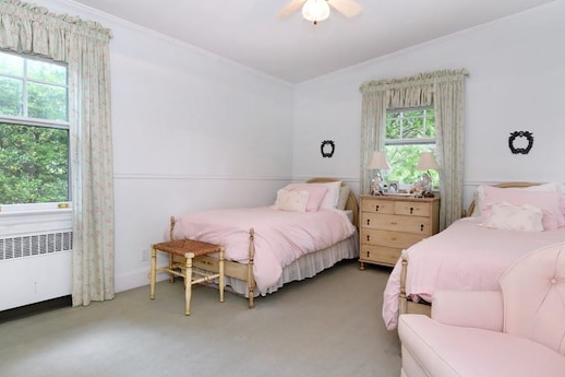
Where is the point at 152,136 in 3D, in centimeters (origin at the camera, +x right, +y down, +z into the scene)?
(-138, -56, 357)

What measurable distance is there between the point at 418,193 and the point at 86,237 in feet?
11.3

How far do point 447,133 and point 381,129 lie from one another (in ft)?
2.76

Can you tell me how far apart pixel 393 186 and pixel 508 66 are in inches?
71.1

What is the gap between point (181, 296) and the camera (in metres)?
3.18

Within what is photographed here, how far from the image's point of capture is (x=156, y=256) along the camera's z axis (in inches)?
135

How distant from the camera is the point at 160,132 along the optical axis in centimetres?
364

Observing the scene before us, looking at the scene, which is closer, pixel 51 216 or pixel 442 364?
pixel 442 364

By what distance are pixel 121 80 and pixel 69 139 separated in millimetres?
757

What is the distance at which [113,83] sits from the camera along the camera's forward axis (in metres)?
3.23

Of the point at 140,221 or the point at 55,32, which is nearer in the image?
the point at 55,32

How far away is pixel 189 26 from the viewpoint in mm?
3410

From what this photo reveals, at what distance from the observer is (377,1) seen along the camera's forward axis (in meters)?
2.91

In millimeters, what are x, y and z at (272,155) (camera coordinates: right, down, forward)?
(-153, -510, 5153)

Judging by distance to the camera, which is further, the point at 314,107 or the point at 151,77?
the point at 314,107

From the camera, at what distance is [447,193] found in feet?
12.7

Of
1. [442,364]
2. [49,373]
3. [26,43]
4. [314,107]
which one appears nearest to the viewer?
[442,364]

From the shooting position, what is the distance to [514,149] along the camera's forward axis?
11.6ft

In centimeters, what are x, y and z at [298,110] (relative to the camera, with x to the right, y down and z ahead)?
(27, -128, 546)

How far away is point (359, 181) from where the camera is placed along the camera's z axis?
15.4ft

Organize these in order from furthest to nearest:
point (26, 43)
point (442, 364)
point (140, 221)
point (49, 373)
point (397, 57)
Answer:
point (397, 57), point (140, 221), point (26, 43), point (49, 373), point (442, 364)

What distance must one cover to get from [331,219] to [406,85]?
1948 millimetres

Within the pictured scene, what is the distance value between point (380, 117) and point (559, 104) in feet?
6.11
